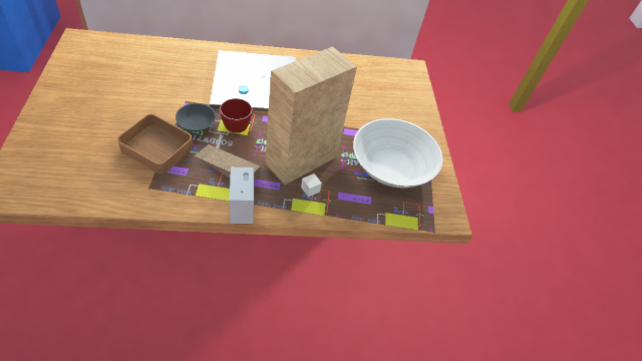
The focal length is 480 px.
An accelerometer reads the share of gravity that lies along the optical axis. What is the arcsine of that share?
50°
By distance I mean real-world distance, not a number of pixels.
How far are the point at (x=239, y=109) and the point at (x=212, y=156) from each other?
13.2 centimeters
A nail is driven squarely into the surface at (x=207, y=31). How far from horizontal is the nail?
0°
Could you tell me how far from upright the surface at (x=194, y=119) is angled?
88°
